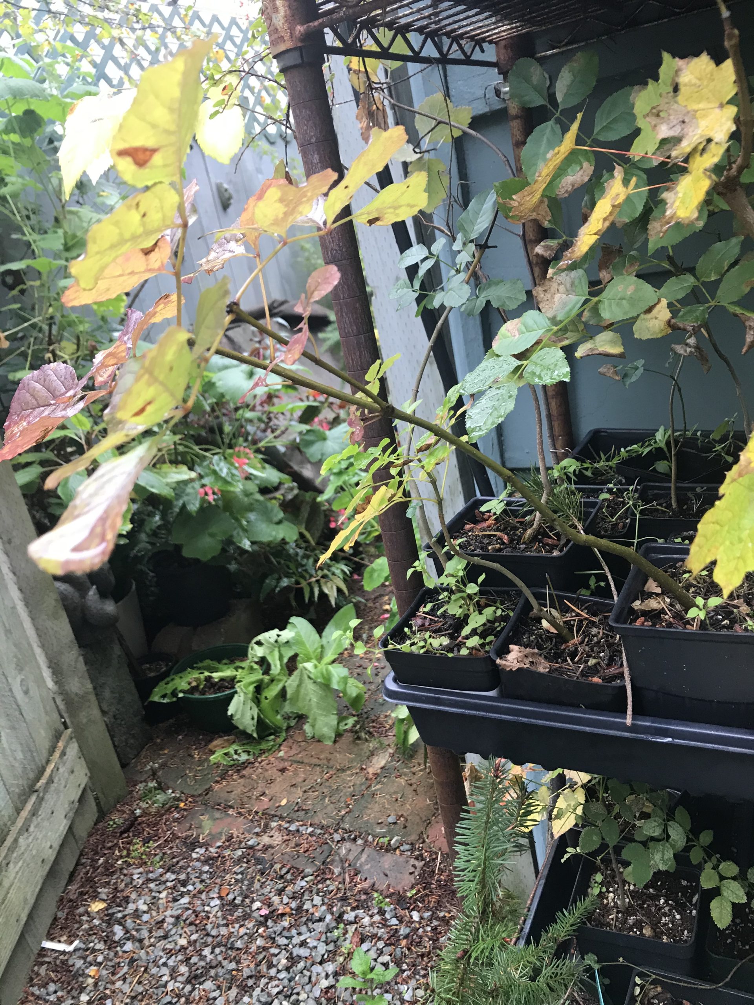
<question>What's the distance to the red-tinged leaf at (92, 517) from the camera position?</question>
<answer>36.4 centimeters</answer>
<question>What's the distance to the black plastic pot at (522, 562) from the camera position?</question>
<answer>79.9 centimeters</answer>
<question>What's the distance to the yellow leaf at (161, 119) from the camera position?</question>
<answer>38.8 centimeters</answer>
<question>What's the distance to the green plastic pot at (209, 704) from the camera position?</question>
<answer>175.3 centimeters</answer>
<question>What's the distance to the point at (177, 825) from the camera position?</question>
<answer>153.5 centimeters</answer>
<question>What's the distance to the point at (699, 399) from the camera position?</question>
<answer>95.0 centimeters</answer>
